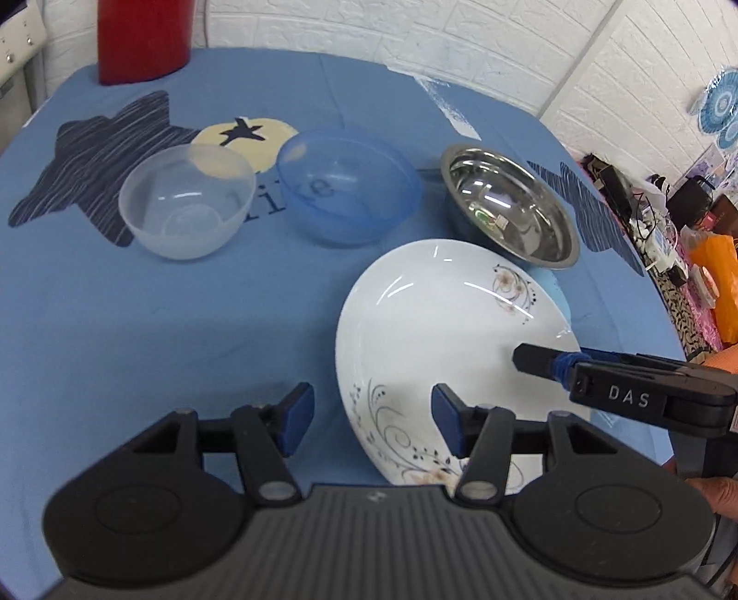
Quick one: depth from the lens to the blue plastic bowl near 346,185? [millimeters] It's about 278 mm away.
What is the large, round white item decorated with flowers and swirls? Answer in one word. Plate
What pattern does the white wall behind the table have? A brick pattern
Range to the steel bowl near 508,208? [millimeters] Estimated at 311 mm.
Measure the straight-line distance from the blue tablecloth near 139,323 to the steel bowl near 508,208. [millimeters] Roughly 321 mm.
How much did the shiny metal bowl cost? The photo can't tell us what the metal bowl cost.
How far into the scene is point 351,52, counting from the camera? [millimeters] 450 mm, roughly.
